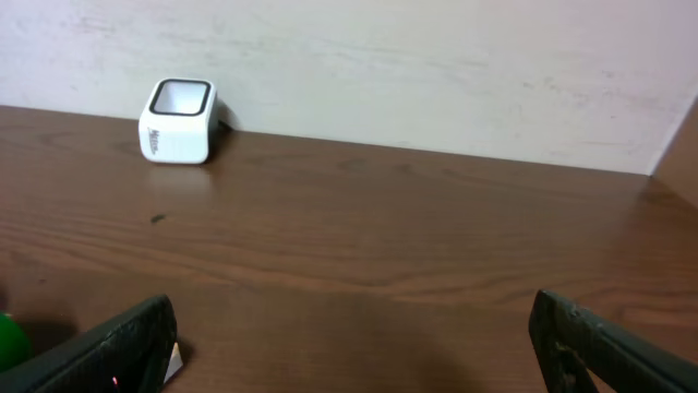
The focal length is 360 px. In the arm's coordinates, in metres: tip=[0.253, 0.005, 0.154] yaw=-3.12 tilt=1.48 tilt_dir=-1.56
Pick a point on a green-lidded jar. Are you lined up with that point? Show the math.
Green-lidded jar: at (20, 345)
Spot straight below the gripper: below the picture
Gap right in the picture ≈ -0.189 m
Gap up in the picture ≈ 0.073 m
Picture right, in the arm's axes = (cos(yaw), sin(yaw)) = (cos(-3.12), sin(-3.12)) = (-1.000, -0.022)
Picture up, in the arm's axes = (-sin(yaw), cos(yaw)) = (0.022, -1.000)
Move = gap right * picture right + gap up * picture up = -0.189 * (-1.000, -0.022) + 0.073 * (0.022, -1.000) = (0.191, -0.069) m
Goal = tip + move = (0.253, 0.005) + (0.191, -0.069) = (0.444, -0.064) m
Distance to move = sqrt(0.191^2 + (-0.069)^2) = 0.203 m
Lined up (within 0.02 m)? 0.203 >= 0.02, so no
